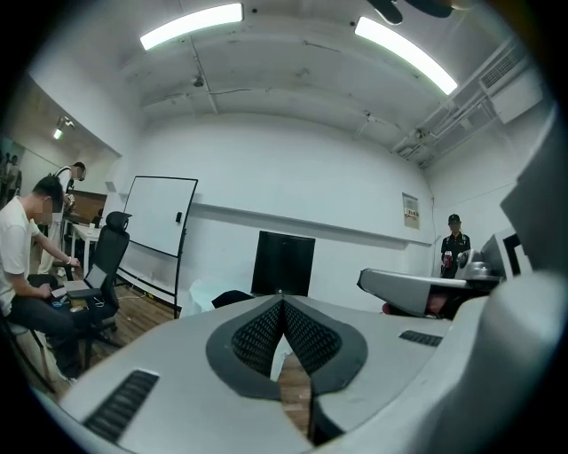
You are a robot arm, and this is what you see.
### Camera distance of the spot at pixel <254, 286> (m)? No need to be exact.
0.89

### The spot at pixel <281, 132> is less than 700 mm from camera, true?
Nope.

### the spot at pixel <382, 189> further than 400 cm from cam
Nope.

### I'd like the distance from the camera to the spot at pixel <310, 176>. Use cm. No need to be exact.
161

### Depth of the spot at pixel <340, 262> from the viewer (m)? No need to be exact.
1.61

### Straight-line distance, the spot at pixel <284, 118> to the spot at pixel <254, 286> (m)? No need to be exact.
2.31

